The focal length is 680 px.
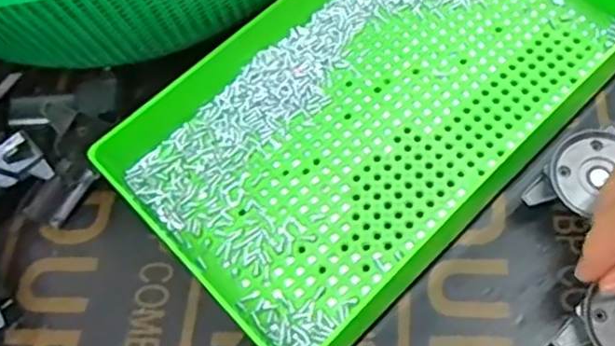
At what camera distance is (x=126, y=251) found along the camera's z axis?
0.348 m

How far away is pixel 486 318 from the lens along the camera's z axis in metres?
0.295

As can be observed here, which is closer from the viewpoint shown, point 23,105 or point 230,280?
point 230,280

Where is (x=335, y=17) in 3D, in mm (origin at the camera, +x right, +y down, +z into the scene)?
(16, -85, 366)

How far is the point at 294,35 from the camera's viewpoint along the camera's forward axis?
0.363 m

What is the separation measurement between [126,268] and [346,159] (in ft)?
0.388

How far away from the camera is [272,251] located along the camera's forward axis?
316mm

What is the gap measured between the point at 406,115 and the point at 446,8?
0.070m

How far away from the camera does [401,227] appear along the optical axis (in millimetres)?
310

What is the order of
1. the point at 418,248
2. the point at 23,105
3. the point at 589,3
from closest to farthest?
the point at 418,248 → the point at 589,3 → the point at 23,105

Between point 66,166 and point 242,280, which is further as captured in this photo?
point 66,166

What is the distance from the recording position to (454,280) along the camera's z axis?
0.306 meters

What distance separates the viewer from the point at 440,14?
0.358m

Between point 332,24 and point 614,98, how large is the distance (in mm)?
154

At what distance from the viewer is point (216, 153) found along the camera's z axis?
34.4 cm

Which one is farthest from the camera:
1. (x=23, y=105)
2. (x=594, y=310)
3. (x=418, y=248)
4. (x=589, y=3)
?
(x=23, y=105)

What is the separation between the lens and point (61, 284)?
1.135 ft

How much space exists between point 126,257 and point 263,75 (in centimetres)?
11.3

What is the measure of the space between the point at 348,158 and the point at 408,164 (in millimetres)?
29

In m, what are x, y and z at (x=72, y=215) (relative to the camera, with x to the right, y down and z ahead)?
(-0.118, 0.021, 0.363)

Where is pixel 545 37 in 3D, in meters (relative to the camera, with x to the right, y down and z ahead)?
(0.125, -0.071, 0.341)

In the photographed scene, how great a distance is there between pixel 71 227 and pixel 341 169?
141 millimetres
